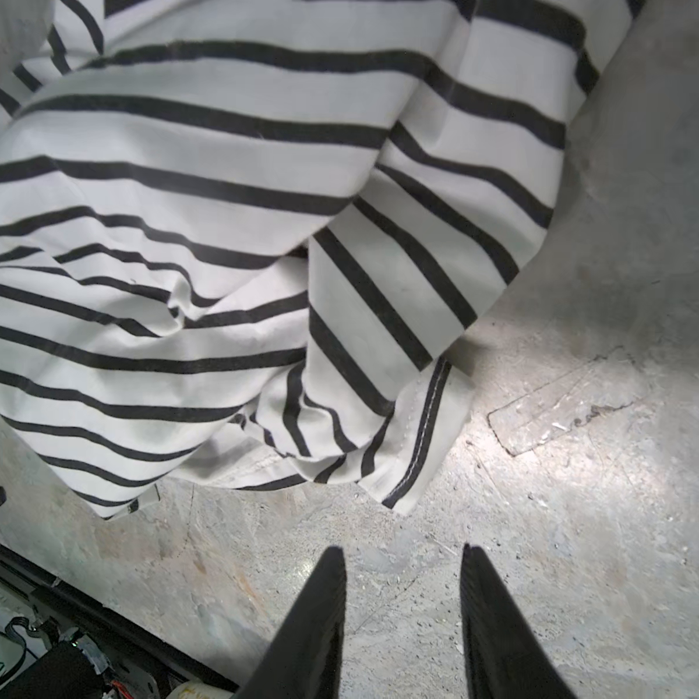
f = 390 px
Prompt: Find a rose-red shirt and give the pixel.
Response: not in the image

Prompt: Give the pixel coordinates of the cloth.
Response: (407, 484)

